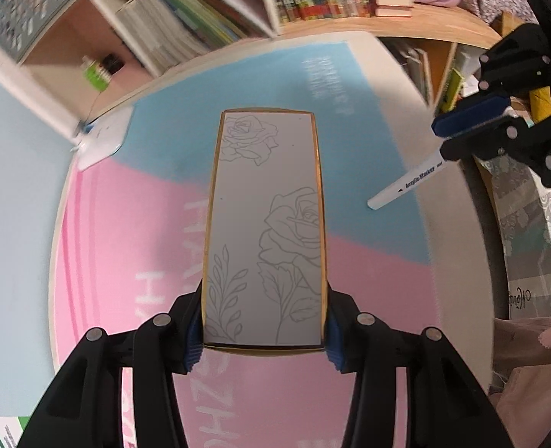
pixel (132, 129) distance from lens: 33 cm
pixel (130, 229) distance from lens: 26 cm
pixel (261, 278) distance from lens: 8 cm
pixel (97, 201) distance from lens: 30 cm
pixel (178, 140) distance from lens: 29 cm
